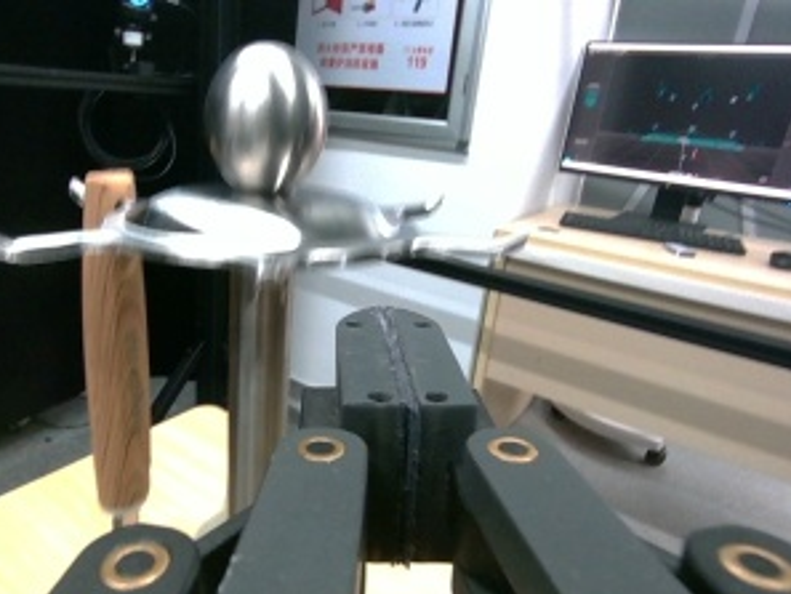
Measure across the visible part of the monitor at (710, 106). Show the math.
Real size ≈ 35.8 cm
Opposite edges: (709, 196), (711, 47)
Size in pixels = sqrt((711 - 709)^2 + (196 - 47)^2) = 149 px
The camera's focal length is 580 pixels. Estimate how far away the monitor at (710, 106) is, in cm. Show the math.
Distance from the camera = focal length * real size / size in pixels = 580 * 35.8 / 149 = 139.4 cm
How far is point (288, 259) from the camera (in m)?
0.121
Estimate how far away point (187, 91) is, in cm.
149.8
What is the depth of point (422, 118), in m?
1.466
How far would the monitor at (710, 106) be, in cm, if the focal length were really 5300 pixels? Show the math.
Distance from the camera = focal length * real size / size in pixels = 5300 * 35.8 / 149 = 1273.4 cm
